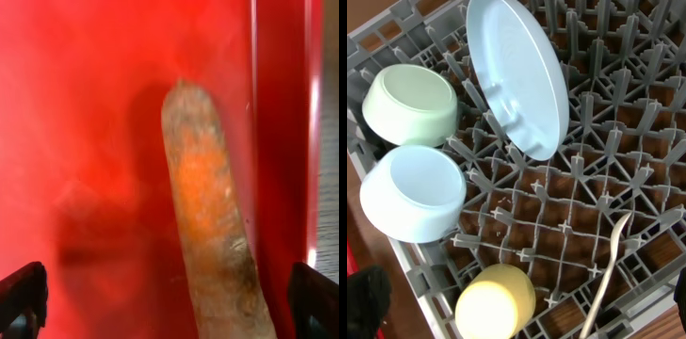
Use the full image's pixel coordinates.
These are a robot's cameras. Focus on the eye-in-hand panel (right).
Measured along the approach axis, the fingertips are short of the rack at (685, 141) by 0.232 metres.
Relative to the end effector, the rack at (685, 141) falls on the right.
